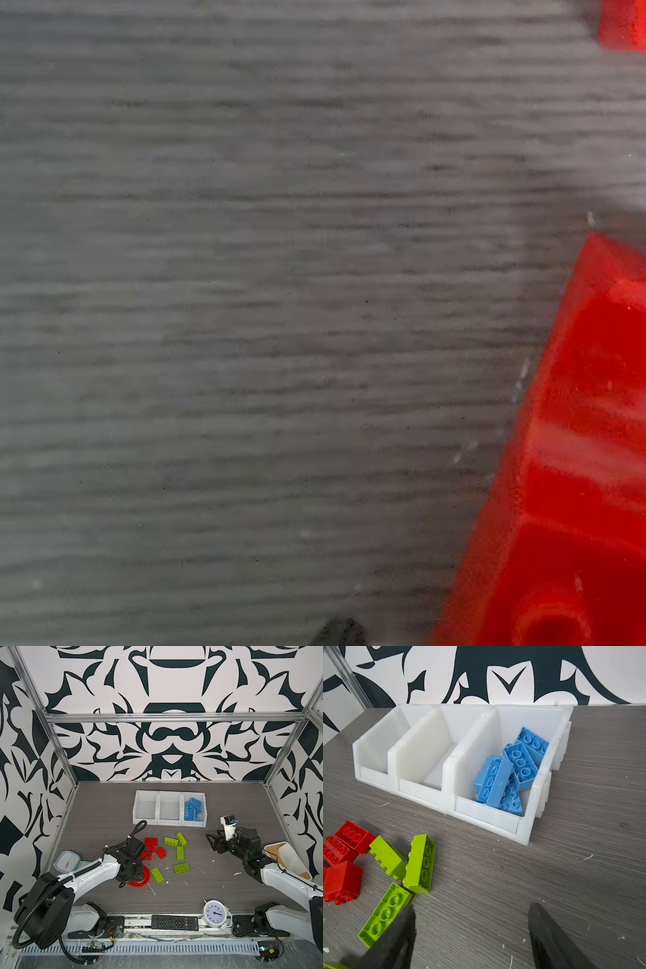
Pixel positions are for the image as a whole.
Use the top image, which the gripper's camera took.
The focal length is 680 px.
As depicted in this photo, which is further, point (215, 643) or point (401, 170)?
point (215, 643)

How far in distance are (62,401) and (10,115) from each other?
3.4 cm

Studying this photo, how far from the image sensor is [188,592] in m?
0.111

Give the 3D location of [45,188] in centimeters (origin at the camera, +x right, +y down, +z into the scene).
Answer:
(-3.1, -1.5, 9.4)

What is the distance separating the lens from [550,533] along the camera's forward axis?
7.5 cm

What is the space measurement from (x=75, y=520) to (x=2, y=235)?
3.8 cm

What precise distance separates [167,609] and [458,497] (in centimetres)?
4.5

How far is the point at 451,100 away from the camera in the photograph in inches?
3.14

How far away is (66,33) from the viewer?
0.284ft

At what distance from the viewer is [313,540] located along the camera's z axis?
105 millimetres

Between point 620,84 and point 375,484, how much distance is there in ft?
0.201

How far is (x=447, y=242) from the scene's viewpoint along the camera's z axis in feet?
0.282

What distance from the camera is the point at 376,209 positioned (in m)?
0.086

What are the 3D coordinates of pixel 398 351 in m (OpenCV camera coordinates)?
(0.011, 0.003, 0.092)

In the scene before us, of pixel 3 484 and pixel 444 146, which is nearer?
pixel 444 146

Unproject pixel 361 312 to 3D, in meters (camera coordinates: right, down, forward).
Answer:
(0.006, -0.001, 0.091)

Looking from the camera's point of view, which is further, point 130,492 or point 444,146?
point 130,492

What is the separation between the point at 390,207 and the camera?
0.086 meters

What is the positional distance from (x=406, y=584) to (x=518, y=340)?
1.58 inches

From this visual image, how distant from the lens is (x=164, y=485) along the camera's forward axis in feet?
0.346
